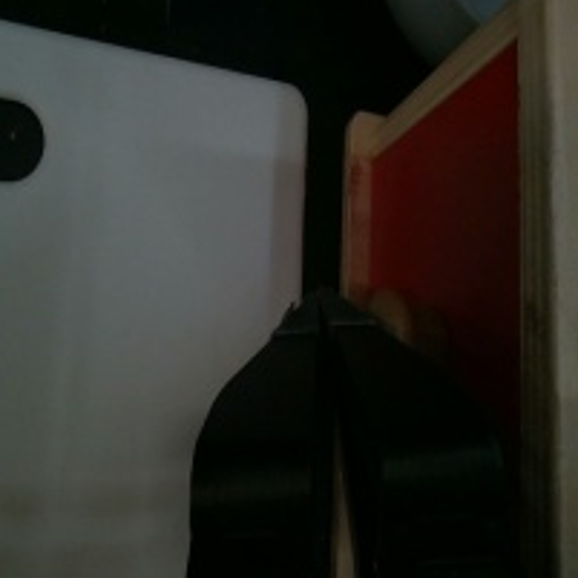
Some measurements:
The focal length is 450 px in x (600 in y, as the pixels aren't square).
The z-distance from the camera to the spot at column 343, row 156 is 7.0 inches.
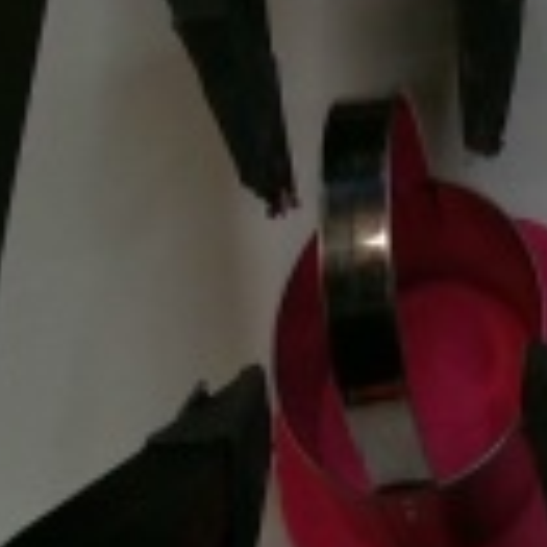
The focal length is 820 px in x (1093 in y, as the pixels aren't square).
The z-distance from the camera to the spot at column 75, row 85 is 11.1 inches.
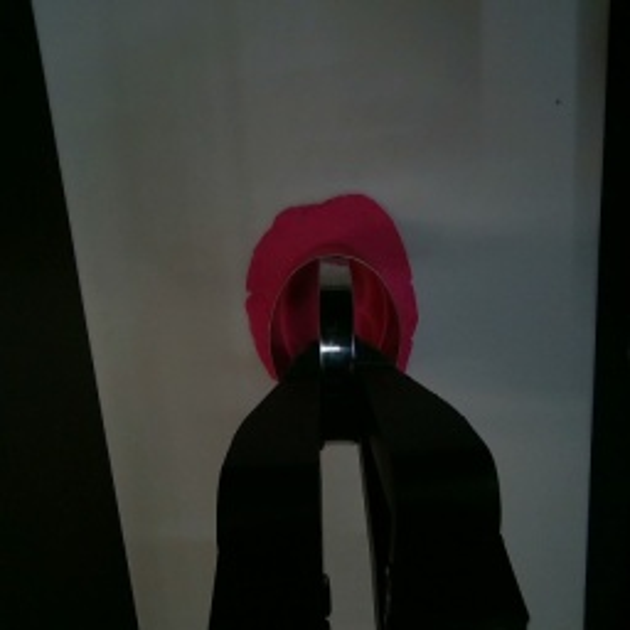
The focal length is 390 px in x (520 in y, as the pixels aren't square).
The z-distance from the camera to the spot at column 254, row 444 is 3.2 inches.
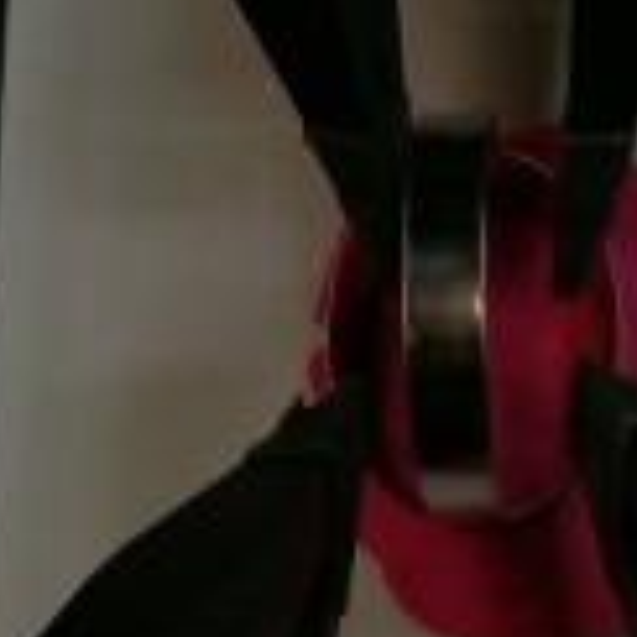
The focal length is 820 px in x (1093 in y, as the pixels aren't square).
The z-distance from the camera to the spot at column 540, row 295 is 6.6 inches.
